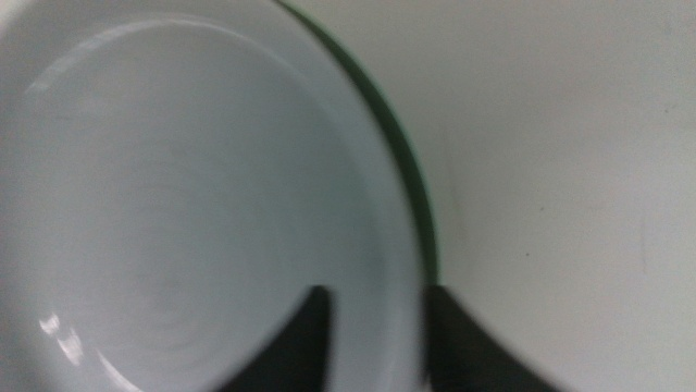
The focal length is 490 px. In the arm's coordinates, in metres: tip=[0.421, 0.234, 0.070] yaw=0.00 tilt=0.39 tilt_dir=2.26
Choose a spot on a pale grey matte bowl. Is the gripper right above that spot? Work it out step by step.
Pale grey matte bowl: pixel (56, 327)
Spot straight below the gripper: (407, 277)
Error right in the picture ≈ -0.132 m
Error up in the picture ≈ -0.024 m
Picture right, in the arm's axes = (cos(yaw), sin(yaw)) = (cos(0.00), sin(0.00)) = (1.000, 0.000)
Picture up, in the arm's axes = (-sin(yaw), cos(yaw)) = (0.000, 1.000)
Move = error right * picture right + error up * picture up = -0.132 * (1.000, 0.000) + (-0.024) * (0.000, 1.000) = (-0.132, -0.024) m
Target = tip + move = (0.421, 0.234) + (-0.132, -0.024) = (0.289, 0.210) m
Distance to move = sqrt((-0.132)^2 + (-0.024)^2) = 0.134 m
Lined up (within 0.02 m)? 0.134 >= 0.02, so no
